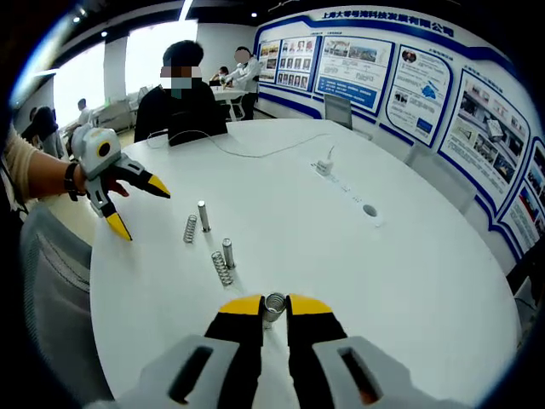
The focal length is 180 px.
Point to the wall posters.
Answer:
(414, 81)

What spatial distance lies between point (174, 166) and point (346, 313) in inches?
20.00

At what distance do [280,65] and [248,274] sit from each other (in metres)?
3.965

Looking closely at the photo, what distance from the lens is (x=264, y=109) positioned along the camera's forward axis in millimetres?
3813

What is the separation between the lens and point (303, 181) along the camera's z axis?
1.431 ft

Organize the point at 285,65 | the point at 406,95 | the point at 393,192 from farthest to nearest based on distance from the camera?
1. the point at 285,65
2. the point at 406,95
3. the point at 393,192

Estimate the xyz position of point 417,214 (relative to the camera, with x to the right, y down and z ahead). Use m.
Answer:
(0.422, 0.013, 0.413)

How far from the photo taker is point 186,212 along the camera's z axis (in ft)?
1.021

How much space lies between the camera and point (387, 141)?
1727 millimetres

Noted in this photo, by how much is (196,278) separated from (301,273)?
6.05 inches

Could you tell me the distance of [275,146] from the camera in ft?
1.893

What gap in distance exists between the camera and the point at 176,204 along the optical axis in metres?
0.322

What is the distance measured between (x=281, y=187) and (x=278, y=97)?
364.1cm

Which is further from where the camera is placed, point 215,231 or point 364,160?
point 364,160

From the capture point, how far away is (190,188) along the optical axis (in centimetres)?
36.3

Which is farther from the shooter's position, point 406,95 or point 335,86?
point 335,86

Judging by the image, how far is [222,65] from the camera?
313.1 cm

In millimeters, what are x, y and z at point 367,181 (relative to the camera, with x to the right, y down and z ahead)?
(280, -89, 496)
